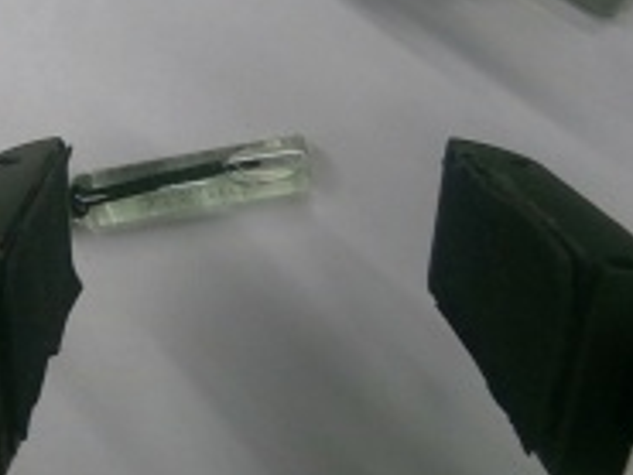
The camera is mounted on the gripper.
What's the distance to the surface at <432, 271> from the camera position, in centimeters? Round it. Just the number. 13
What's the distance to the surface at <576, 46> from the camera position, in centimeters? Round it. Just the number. 14
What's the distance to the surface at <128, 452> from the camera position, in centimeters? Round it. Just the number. 12
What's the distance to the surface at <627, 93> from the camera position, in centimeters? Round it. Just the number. 14
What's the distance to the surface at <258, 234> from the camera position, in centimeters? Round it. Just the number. 13
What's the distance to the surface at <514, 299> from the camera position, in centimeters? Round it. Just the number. 9
